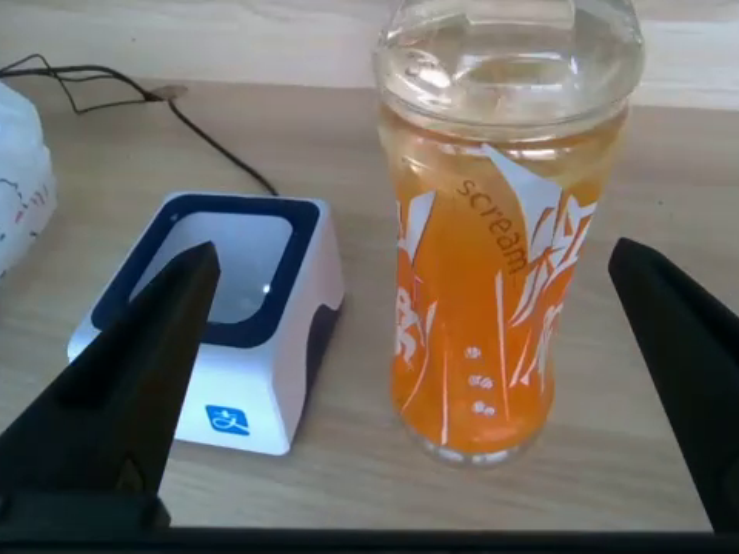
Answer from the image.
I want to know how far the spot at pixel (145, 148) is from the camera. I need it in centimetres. It's 46.5 cm away.
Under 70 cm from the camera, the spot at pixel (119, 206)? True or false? True
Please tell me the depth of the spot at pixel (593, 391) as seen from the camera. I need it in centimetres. Close to 23.3 cm.
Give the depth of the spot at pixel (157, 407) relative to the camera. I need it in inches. Approximately 3.4 in.
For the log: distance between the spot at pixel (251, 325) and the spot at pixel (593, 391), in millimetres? The distance is about 159 mm.
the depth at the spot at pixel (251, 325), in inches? I'd say 8.4 in.
